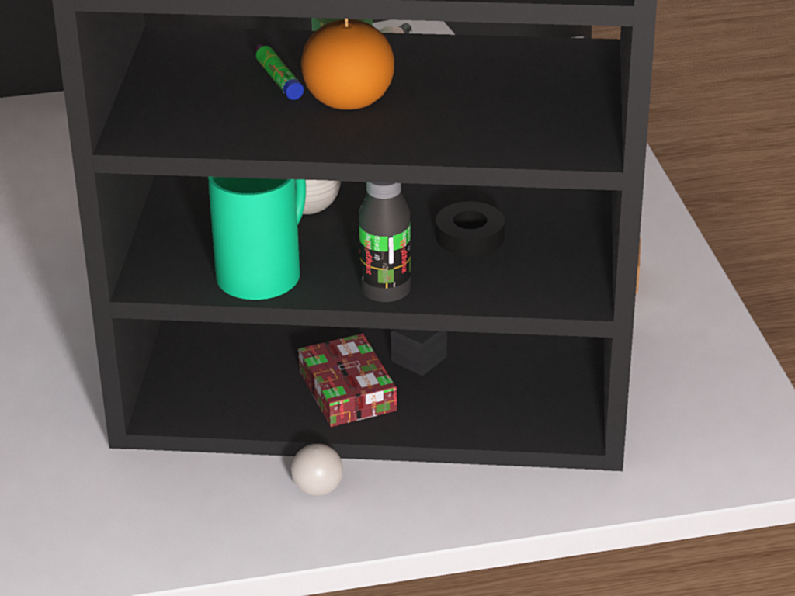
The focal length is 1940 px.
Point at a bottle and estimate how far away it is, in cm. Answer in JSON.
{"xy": [385, 243], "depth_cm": 170.2}
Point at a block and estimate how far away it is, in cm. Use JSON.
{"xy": [418, 349], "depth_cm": 188.5}
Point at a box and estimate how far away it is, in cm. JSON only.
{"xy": [347, 379], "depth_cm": 184.9}
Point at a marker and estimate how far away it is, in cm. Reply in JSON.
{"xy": [279, 72], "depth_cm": 173.8}
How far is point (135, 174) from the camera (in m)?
1.831
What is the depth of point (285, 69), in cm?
174.0
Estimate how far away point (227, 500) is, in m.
1.781
